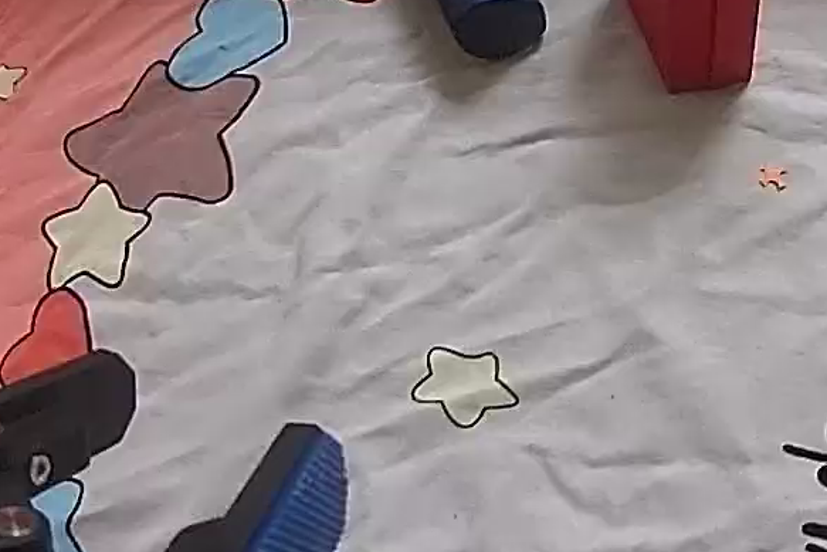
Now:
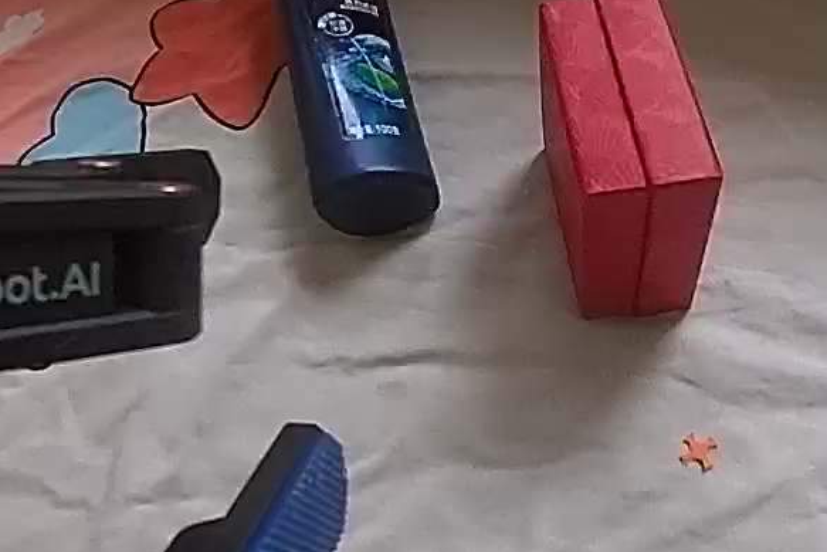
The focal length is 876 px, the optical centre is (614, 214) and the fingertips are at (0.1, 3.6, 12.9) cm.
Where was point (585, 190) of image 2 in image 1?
out of view
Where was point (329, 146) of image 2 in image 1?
out of view
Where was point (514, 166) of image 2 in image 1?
out of view
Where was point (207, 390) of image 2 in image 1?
[376, 182]
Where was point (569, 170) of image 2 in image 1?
out of view
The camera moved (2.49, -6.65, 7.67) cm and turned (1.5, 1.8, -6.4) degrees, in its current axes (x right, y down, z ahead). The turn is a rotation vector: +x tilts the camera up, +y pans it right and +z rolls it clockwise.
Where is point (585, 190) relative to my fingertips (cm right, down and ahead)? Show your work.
Match in image 1: out of view, so can't triangulate
Depth: about 20.6 cm
Right of the camera = (x - centre x) * depth / focal length = (585 - 614) * 20.6 / 876 = -0.7 cm
Down from the camera = (y - centre y) * depth / focal length = (190 - 214) * 20.6 / 876 = -0.6 cm
Offset = (right, down, depth) - fingertips = (-0.7, -0.6, 20.6) - (0.1, 3.6, 12.9) = (-0.8, -4.2, 7.7) cm
Between the fingers? no
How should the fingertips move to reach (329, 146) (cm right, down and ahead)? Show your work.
Match in image 1: out of view, so can't triangulate
Depth: about 25.5 cm
Right of the camera: about -8.6 cm
Down from the camera: about -2.0 cm
Offset = (right, down, depth) - fingertips = (-8.6, -2.0, 25.5) - (0.1, 3.6, 12.9) = (-8.7, -5.6, 12.6) cm
Between the fingers? no
